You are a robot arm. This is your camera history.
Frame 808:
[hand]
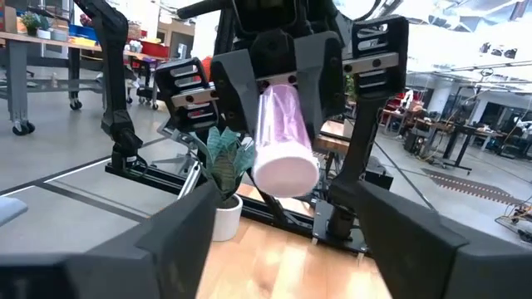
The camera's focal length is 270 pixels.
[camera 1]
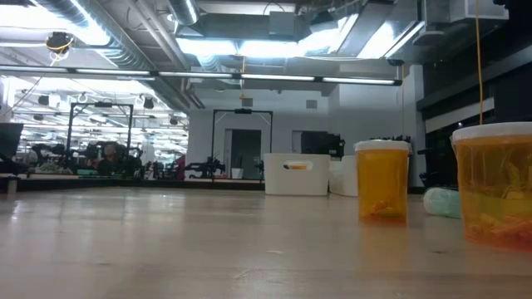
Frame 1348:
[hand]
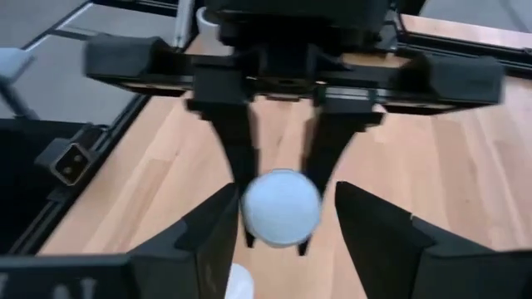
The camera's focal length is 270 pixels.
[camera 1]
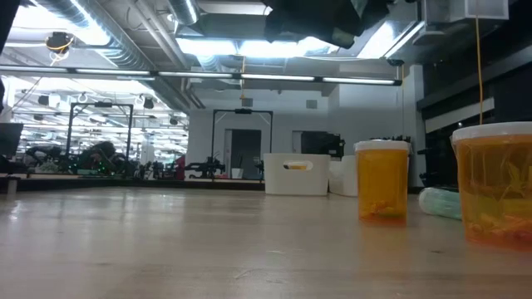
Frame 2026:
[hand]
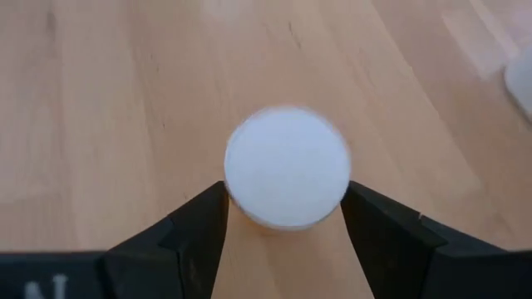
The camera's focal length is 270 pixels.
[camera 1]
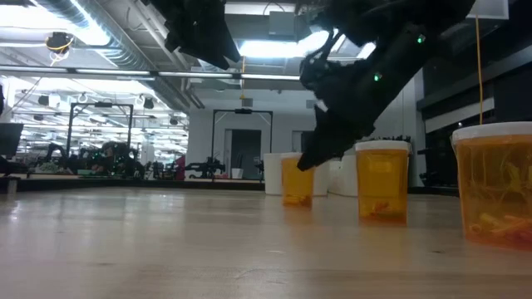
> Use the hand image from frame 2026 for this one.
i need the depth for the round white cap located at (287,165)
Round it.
4 inches
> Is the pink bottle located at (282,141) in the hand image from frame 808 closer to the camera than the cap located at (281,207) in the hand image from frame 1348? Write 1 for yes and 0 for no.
0
